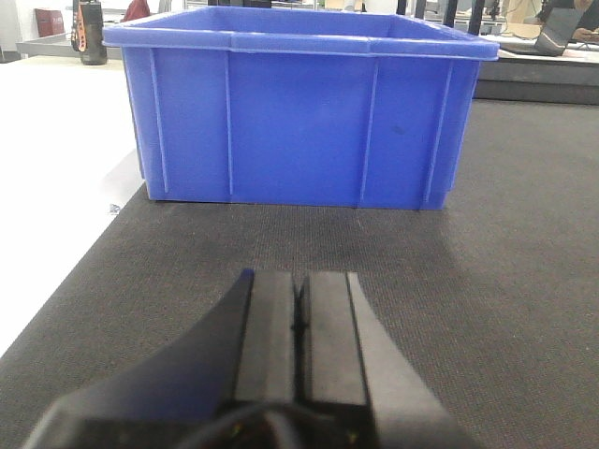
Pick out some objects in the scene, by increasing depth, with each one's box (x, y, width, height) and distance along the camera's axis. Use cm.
blue plastic bin: [104, 7, 394, 203]; 42.4 cm
black handheld device: [71, 0, 37, 65]; 120.5 cm

